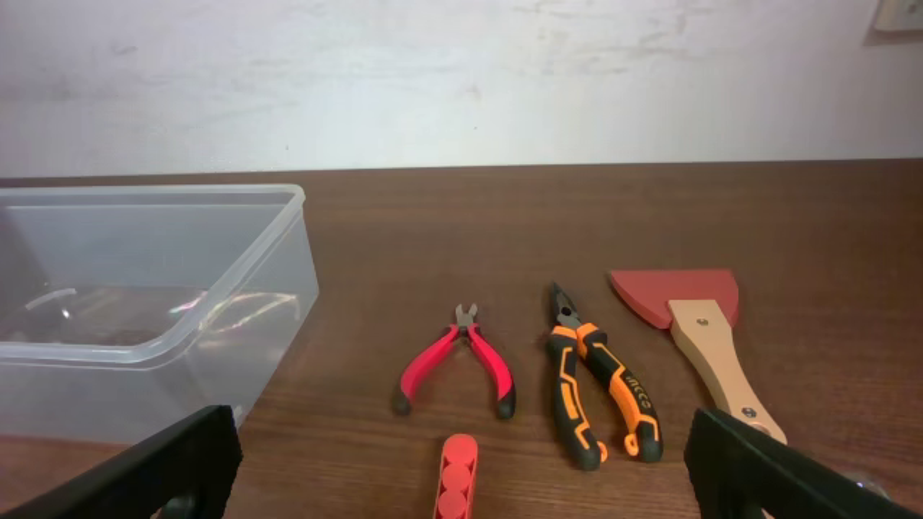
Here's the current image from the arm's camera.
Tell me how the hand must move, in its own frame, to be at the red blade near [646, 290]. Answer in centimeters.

Right 14.7 cm, down 10.4 cm, forward 25.2 cm.

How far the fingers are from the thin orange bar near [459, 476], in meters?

Approximately 0.163 m.

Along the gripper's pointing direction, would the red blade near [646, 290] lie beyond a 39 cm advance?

No.

